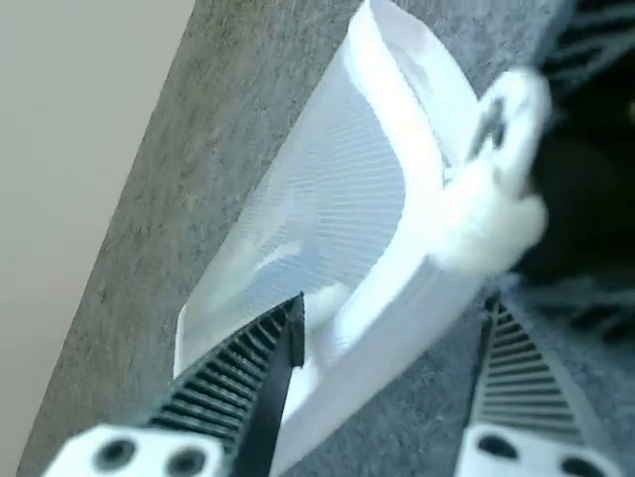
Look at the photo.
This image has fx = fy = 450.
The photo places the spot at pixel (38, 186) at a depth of 45 cm.
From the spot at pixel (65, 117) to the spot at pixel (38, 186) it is 7 cm.
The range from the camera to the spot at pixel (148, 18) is 46 cm.
